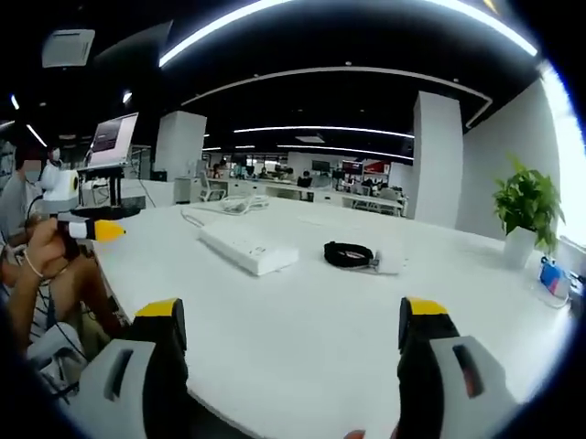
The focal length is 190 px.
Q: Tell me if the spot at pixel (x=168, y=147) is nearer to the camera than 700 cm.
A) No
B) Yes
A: B) Yes
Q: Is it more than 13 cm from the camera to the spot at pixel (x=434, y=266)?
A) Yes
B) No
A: A) Yes
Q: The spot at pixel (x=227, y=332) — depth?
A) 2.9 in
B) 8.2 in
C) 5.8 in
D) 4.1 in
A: C) 5.8 in
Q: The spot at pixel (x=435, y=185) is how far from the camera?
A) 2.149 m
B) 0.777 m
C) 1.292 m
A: A) 2.149 m
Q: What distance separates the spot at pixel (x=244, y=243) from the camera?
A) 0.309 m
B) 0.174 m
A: A) 0.309 m
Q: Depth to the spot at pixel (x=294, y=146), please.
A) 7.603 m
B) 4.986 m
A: B) 4.986 m
